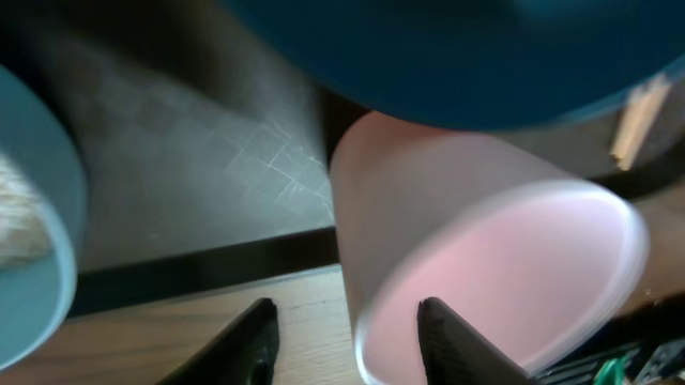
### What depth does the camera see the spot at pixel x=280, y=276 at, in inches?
approximately 6.5 in

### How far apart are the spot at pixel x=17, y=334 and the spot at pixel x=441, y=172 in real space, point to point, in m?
approximately 0.140 m

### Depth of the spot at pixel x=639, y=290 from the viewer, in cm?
approximately 28.3 cm

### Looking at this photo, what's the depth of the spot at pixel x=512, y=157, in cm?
approximately 8.3 cm

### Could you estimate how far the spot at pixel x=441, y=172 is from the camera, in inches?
approximately 3.3 in

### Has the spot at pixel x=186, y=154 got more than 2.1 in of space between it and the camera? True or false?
true

